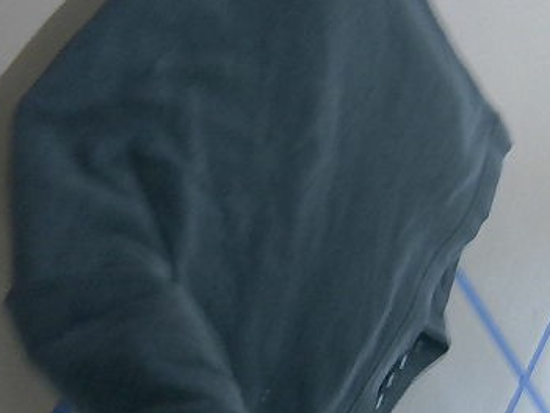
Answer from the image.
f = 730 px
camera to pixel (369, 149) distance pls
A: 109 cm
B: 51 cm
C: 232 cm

B

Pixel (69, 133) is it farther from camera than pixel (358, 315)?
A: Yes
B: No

B

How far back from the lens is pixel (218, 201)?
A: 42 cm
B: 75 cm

A

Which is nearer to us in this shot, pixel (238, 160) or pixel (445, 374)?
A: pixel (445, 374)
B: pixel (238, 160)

B

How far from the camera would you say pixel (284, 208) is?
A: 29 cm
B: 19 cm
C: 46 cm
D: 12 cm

C

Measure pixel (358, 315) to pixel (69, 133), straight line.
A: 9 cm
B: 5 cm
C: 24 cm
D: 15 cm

C

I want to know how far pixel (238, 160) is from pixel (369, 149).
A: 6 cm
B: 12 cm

B

